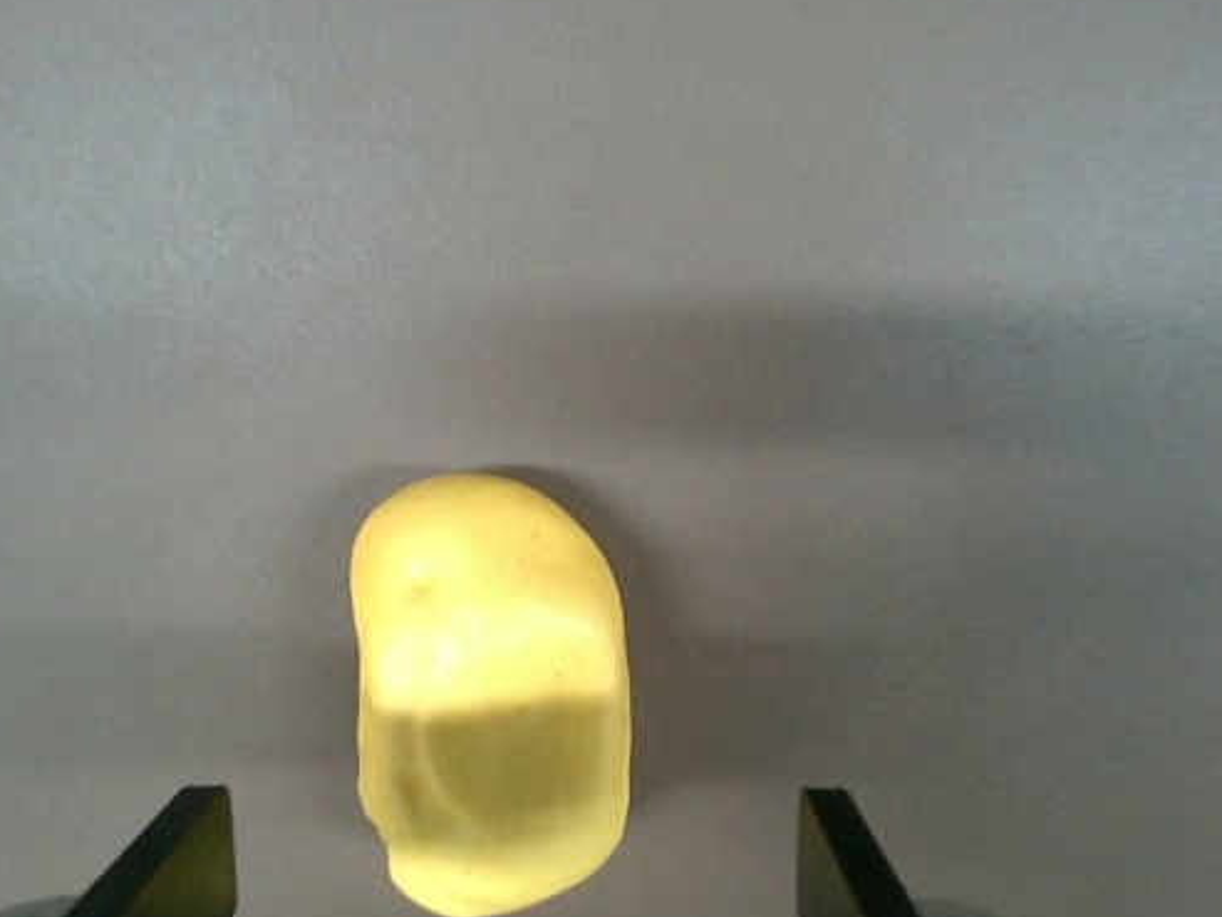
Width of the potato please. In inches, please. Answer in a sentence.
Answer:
In reality, the potato is 2.0 inches wide.
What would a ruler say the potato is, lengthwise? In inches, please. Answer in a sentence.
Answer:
The estimate for the length of the potato is 3.3 inches.
